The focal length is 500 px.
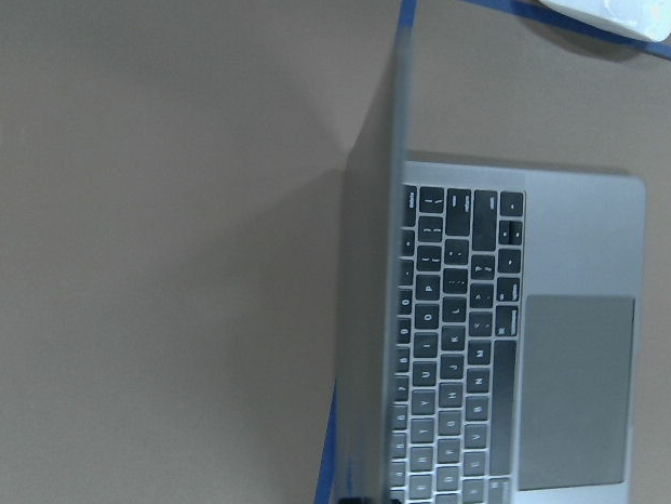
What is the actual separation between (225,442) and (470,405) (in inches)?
6.24

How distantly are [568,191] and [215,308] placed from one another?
248 mm

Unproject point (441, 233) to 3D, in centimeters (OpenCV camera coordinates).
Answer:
(6.8, -1.2, 32.2)

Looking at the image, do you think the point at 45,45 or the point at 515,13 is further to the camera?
the point at 515,13

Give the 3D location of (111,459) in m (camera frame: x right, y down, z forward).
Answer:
(-0.136, 0.126, 0.304)

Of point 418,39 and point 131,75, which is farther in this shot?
point 418,39

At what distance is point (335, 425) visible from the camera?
320 millimetres

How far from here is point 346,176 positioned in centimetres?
32.1

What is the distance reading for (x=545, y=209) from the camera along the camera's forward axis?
337 mm

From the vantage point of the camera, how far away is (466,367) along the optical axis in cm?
32.3

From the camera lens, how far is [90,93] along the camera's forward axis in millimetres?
295

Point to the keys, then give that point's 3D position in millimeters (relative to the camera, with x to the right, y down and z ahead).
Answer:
(454, 340), at (76, 57, 322)

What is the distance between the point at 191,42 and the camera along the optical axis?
30.4 cm

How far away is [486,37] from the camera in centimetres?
33.5

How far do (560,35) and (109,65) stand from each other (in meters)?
0.29

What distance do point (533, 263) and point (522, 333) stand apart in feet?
0.15

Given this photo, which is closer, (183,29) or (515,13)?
(183,29)

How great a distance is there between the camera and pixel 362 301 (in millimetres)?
230
